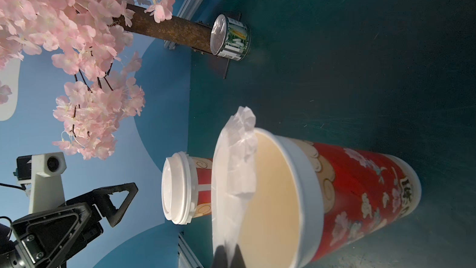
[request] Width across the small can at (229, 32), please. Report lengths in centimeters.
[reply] 9.2 centimeters.
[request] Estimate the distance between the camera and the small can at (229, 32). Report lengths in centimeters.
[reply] 41.0 centimeters.
